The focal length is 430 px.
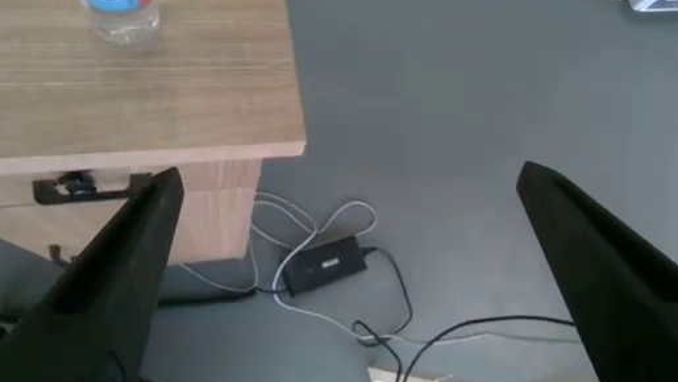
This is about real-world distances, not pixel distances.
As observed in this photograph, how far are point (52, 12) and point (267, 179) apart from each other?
82.8 centimetres

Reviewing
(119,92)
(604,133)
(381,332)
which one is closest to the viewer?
(119,92)

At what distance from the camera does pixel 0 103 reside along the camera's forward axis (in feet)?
0.970

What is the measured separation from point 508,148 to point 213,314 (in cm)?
101.7

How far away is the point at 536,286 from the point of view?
4.041ft

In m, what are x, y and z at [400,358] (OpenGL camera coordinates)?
(0.152, -0.413, -1.066)

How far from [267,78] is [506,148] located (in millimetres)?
1203

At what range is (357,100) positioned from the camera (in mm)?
1318

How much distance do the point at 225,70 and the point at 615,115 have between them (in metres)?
1.603

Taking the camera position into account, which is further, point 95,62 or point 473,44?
point 473,44

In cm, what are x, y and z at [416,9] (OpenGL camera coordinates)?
(26.4, 62.0, -151.7)

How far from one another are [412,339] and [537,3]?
1.352 meters

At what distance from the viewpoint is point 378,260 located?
114.8cm

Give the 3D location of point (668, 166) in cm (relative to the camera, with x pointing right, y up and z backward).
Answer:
(108.8, 7.9, -149.7)

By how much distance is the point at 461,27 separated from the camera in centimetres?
154.6

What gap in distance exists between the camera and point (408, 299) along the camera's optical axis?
1.125 m

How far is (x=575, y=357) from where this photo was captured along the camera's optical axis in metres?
1.199

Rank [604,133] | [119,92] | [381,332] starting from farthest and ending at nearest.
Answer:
[604,133]
[381,332]
[119,92]

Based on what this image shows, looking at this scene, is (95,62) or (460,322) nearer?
(95,62)

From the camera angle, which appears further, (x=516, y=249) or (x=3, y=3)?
(x=516, y=249)

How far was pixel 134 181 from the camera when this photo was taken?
1.242ft

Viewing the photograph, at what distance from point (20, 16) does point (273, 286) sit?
2.668ft

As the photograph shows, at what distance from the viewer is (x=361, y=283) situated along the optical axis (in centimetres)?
111.0
